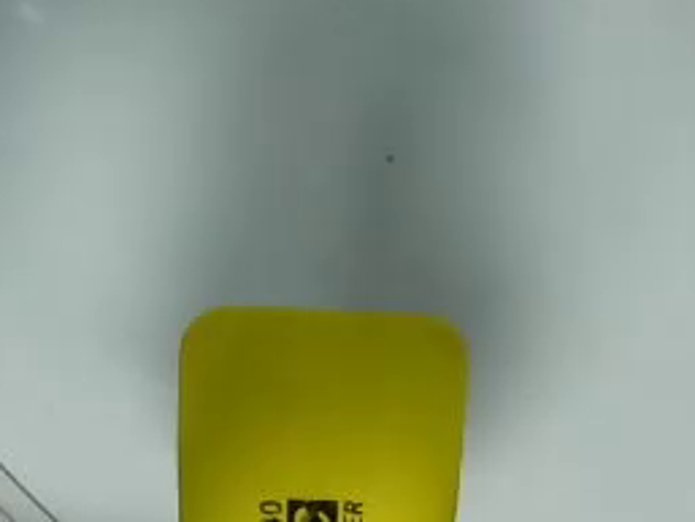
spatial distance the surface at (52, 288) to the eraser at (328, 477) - 0.125 m
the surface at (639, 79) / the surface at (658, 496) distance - 0.154 m
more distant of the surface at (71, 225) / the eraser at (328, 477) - The surface at (71, 225)
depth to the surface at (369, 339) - 0.089 m
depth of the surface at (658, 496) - 0.173 m
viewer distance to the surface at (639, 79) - 0.191 m
